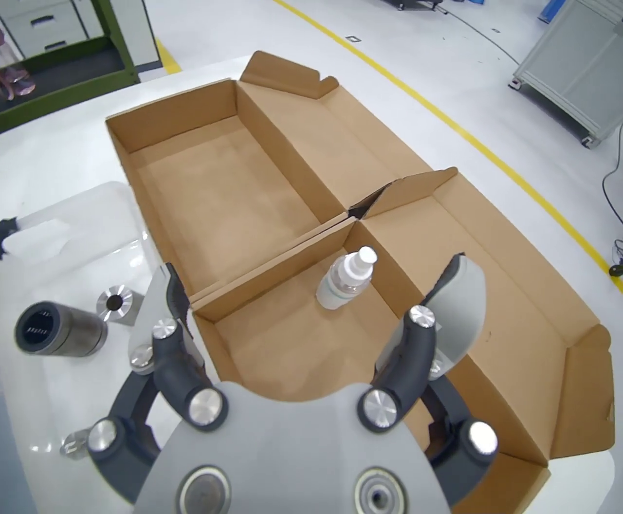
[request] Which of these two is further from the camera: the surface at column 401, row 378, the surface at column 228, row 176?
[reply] the surface at column 228, row 176
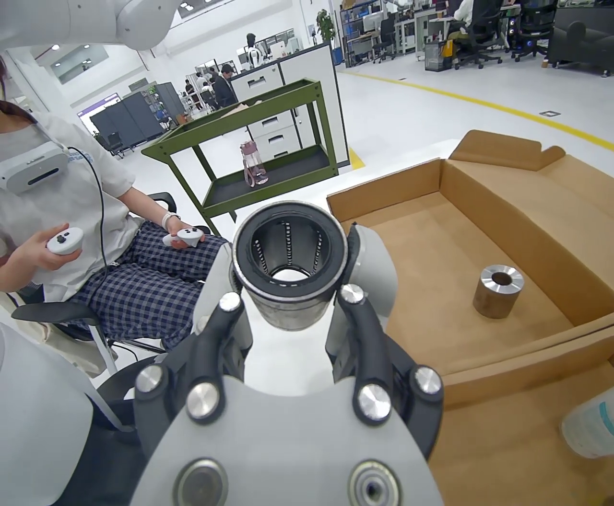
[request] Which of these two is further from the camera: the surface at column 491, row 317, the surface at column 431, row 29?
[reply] the surface at column 431, row 29
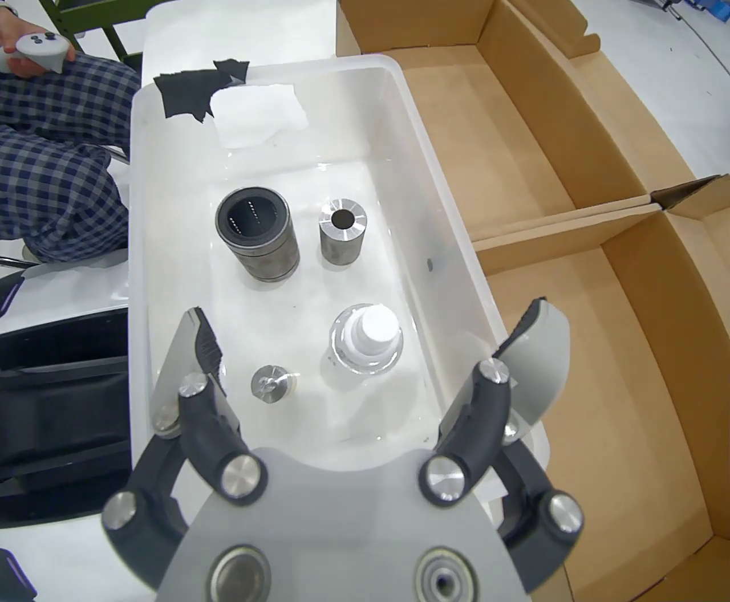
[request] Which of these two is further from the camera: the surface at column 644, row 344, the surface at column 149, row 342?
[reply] the surface at column 644, row 344
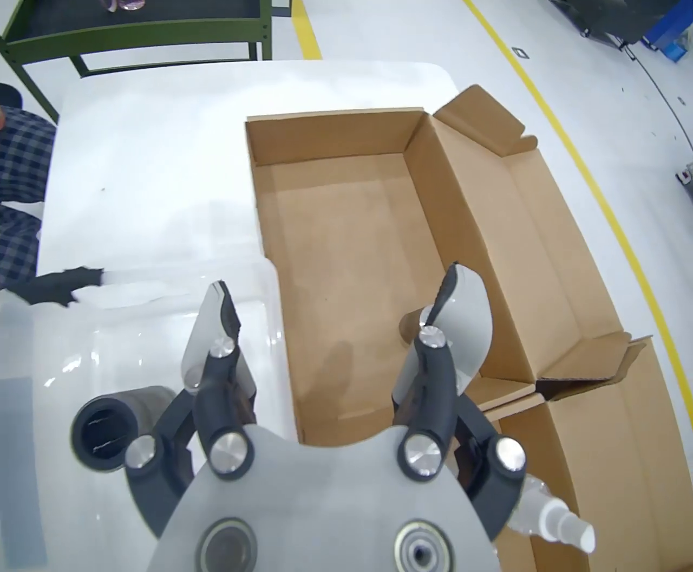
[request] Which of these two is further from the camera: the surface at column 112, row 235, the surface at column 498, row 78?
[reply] the surface at column 498, row 78
